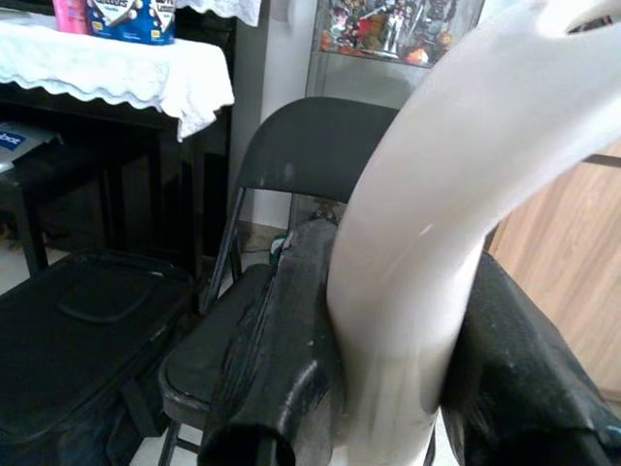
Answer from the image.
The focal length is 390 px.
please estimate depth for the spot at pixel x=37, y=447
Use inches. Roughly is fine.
About 25 in.
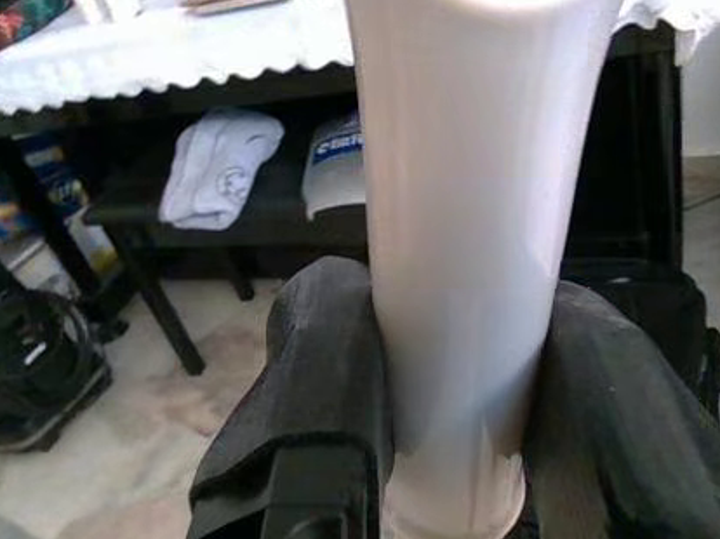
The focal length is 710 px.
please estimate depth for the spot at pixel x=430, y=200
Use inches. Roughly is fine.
About 3 in.
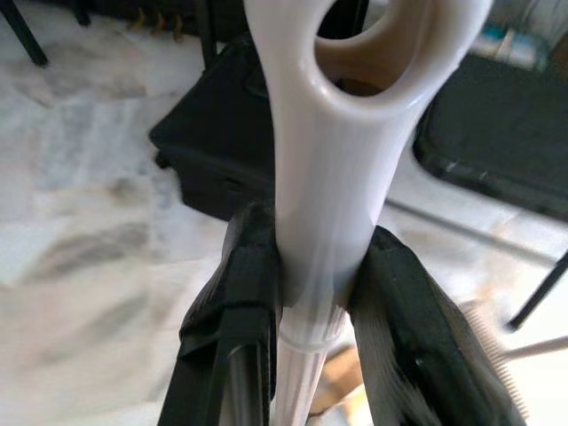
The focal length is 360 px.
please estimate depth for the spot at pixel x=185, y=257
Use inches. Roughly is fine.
About 34 in.
